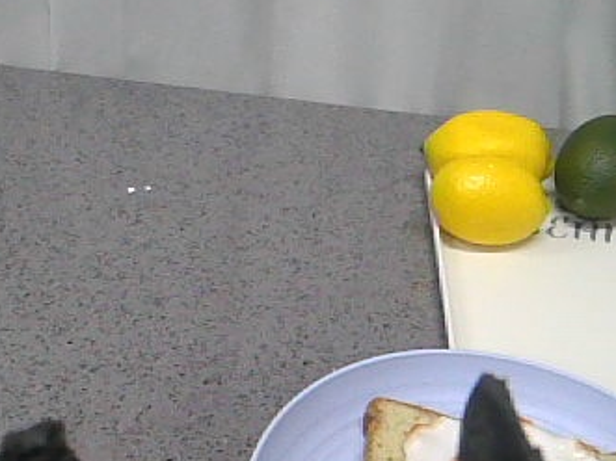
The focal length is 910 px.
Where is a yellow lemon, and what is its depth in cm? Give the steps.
Pixel: (488, 201)
Opposite edges: (430, 200), (549, 200)
Span in pixels = 549 - 430 = 119 px
Real span ~ 7.7 cm
Distance = focal length * real span / span in pixels = 910 * 7.7 / 119 = 58.9 cm
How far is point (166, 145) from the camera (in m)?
0.691
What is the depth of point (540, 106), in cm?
78.3
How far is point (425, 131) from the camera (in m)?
0.755
